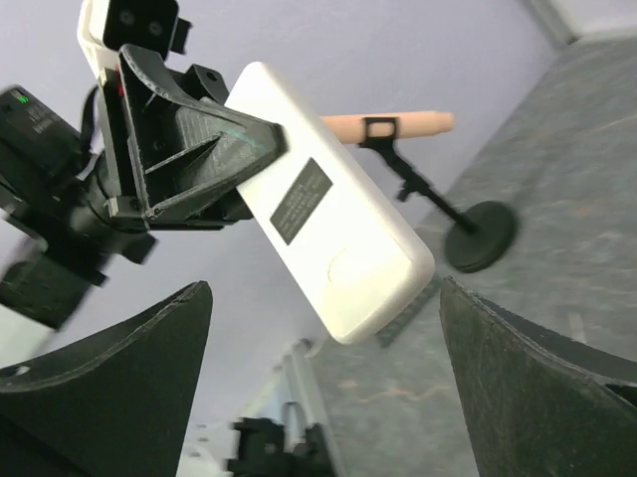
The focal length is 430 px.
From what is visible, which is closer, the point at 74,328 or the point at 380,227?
the point at 380,227

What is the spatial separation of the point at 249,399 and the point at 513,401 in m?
0.843

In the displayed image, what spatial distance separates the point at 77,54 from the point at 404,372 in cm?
63.0

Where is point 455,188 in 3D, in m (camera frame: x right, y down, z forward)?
(0.232, -0.085, 0.722)

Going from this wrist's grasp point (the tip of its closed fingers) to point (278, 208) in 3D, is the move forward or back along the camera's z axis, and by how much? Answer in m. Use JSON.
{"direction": "forward", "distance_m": 0.042}

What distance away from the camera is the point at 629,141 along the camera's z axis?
0.493 metres

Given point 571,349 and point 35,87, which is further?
point 35,87

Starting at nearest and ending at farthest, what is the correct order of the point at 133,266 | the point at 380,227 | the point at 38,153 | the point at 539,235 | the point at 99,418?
the point at 99,418 → the point at 380,227 → the point at 38,153 → the point at 539,235 → the point at 133,266

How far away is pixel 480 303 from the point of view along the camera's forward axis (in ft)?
0.374

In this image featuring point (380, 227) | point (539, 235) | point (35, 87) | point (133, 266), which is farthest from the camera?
point (133, 266)

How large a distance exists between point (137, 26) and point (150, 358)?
0.774ft

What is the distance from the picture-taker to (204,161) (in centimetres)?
21.2

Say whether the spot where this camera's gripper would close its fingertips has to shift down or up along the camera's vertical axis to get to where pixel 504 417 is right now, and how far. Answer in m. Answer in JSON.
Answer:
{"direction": "down", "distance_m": 0.023}

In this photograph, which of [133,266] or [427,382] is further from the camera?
[133,266]

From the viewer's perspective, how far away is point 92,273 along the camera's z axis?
32.8cm

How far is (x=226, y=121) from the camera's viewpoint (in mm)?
202

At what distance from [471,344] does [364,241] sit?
2.34 inches

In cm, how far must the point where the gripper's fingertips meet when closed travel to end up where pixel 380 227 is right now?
3.2

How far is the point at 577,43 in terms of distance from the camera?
67.7 cm

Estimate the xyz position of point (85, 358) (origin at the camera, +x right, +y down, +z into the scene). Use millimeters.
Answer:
(-45, 23, 83)

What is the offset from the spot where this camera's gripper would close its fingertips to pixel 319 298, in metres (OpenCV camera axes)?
(-0.001, 0.007, 0.028)

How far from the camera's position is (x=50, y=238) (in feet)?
1.001

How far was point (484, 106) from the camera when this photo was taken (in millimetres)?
757

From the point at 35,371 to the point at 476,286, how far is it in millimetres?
547

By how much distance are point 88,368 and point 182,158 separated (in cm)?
15.3

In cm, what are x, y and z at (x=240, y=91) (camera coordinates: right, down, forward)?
(-3.7, -7.0, 20.6)

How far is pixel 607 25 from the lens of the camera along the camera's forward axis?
64.2cm
